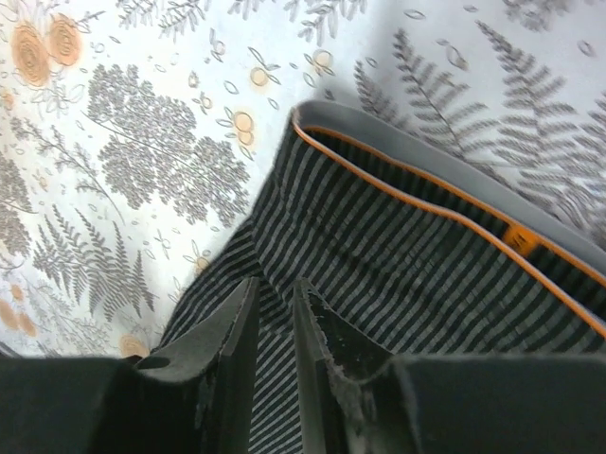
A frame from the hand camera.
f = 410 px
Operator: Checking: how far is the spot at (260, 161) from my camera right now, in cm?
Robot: 21.1 cm, roughly.
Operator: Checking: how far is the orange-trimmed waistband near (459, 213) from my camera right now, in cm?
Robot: 16.8 cm, roughly.
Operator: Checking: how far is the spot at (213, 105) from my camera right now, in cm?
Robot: 21.2 cm, roughly.
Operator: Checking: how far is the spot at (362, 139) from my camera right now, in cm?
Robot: 17.9 cm, roughly.
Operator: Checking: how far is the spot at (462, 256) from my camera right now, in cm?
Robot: 16.7 cm, roughly.
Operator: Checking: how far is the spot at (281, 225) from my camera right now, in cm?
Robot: 19.9 cm, roughly.
